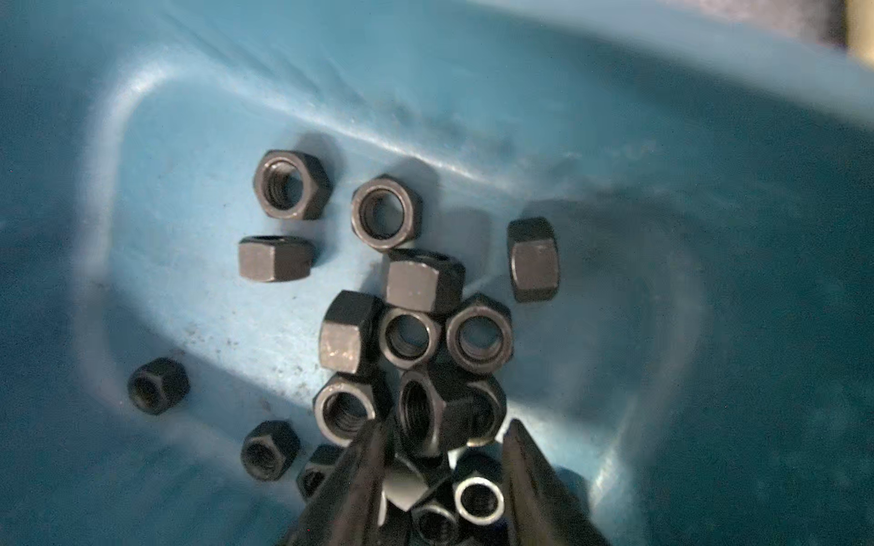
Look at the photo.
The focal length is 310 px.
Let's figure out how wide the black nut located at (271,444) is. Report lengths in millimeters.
19 mm
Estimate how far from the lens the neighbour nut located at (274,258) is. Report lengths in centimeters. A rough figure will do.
9 cm
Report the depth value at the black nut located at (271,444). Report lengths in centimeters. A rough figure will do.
11 cm
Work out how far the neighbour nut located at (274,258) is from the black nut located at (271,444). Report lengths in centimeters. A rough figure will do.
7 cm
